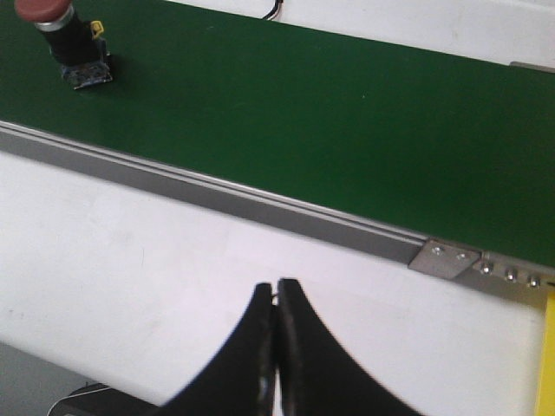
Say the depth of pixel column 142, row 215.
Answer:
approx. 14.7 inches
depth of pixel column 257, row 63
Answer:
approx. 13.4 inches
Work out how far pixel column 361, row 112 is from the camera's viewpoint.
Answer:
approx. 12.4 inches
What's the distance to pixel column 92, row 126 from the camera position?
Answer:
approx. 12.9 inches
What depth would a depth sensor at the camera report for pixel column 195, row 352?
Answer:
approx. 12.8 inches
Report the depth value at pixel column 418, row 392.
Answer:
approx. 12.0 inches
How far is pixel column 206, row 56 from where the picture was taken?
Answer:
approx. 13.6 inches
